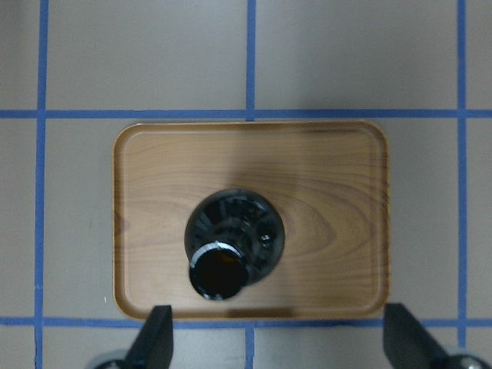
Would a 6 in advance of the TCP along its approach vector fall short of the wooden tray at pixel 320,171? Reply YES or NO. YES
The gripper must shift which way to line up with the wooden tray at pixel 320,171, left or right? right
